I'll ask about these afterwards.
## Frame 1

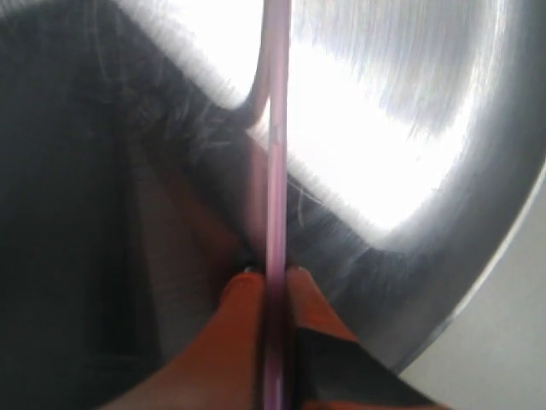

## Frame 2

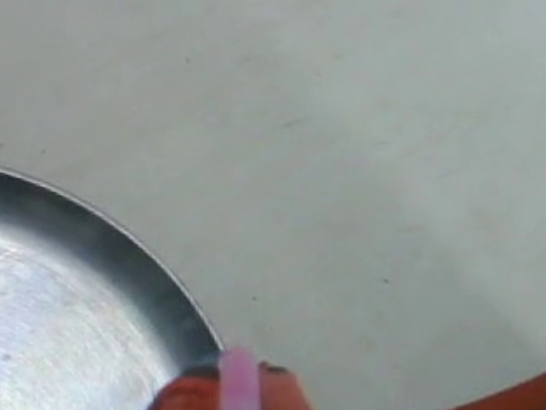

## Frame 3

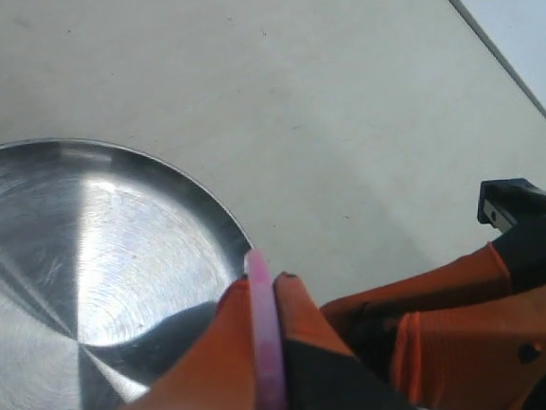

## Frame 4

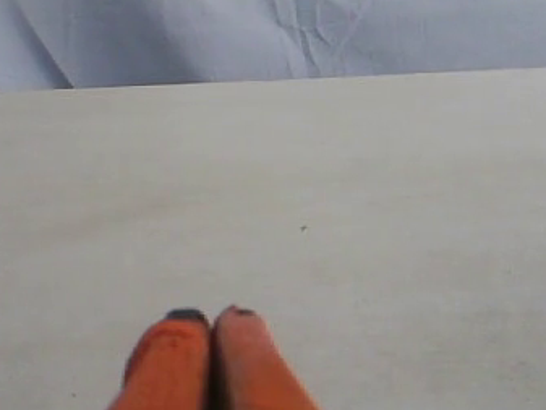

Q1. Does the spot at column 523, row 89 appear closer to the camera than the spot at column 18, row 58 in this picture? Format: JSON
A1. {"estimate": true}

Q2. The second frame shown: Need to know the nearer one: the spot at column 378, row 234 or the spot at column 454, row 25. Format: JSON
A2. {"estimate": "spot at column 378, row 234"}

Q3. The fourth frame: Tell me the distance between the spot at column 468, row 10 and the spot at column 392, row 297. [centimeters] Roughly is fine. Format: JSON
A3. {"estimate_cm": 46}

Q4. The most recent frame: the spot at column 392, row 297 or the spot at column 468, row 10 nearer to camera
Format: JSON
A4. {"estimate": "spot at column 392, row 297"}

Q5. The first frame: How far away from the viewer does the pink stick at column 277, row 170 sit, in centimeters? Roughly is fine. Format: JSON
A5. {"estimate_cm": 11}

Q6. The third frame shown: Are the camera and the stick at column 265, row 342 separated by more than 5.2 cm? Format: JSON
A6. {"estimate": true}

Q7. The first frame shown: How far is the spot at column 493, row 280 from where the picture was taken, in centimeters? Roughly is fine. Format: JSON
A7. {"estimate_cm": 14}

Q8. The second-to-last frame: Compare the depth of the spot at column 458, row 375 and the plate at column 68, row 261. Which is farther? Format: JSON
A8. {"estimate": "plate at column 68, row 261"}

